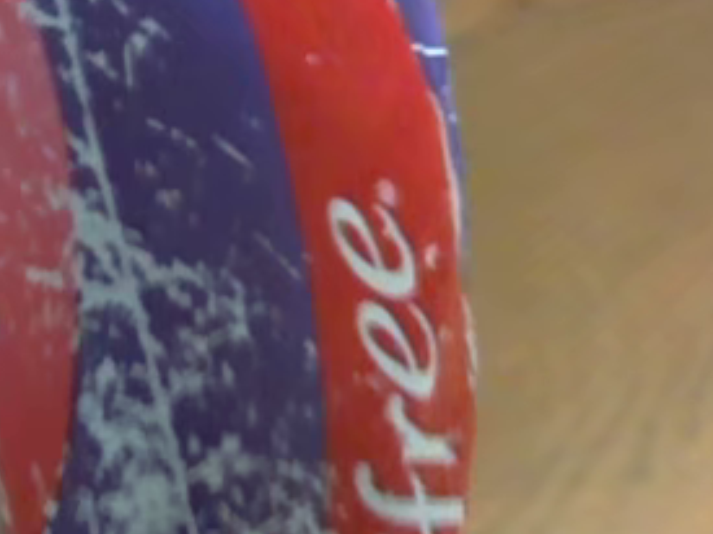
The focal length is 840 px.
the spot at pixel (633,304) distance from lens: 33.9cm.
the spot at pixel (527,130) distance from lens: 30.0cm.
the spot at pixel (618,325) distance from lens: 33.2cm.
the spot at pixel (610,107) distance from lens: 33.1cm.
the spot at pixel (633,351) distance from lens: 33.8cm.
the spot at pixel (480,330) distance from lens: 28.2cm.
